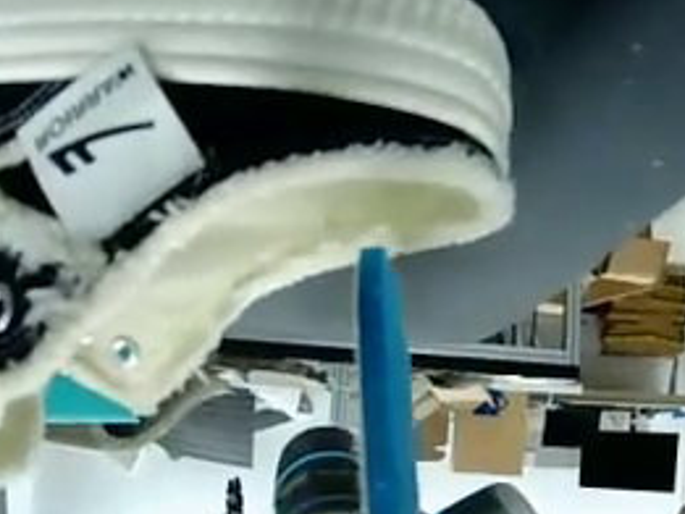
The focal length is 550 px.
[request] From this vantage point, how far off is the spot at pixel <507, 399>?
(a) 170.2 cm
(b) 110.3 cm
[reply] (a)
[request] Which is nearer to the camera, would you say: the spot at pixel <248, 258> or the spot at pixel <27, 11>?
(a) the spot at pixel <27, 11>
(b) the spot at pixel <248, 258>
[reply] (a)
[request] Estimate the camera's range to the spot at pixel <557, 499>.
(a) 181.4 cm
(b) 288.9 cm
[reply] (b)
